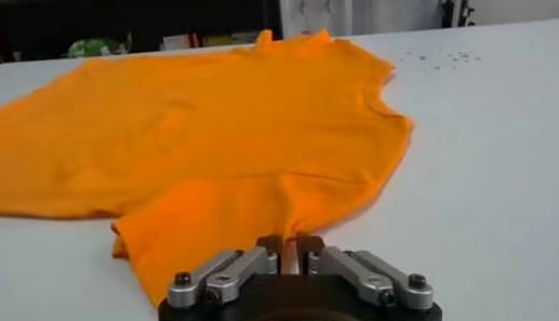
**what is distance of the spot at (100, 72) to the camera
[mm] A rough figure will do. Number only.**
599

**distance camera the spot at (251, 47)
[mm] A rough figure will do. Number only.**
634

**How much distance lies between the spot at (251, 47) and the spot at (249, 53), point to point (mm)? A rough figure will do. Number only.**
47

